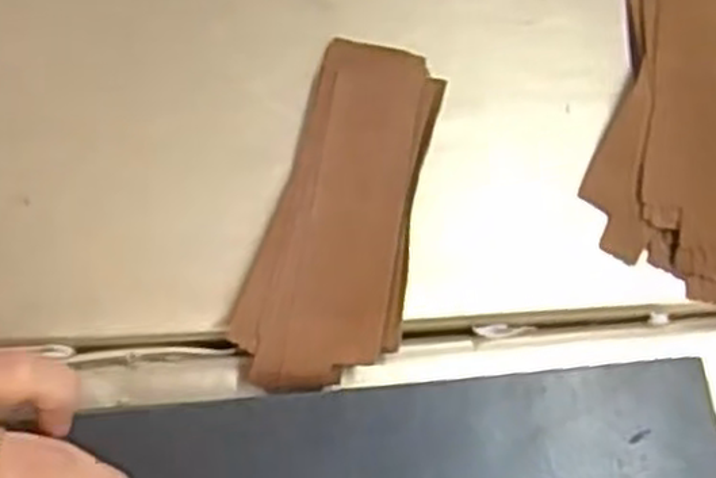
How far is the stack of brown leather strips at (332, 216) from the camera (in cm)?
35.1
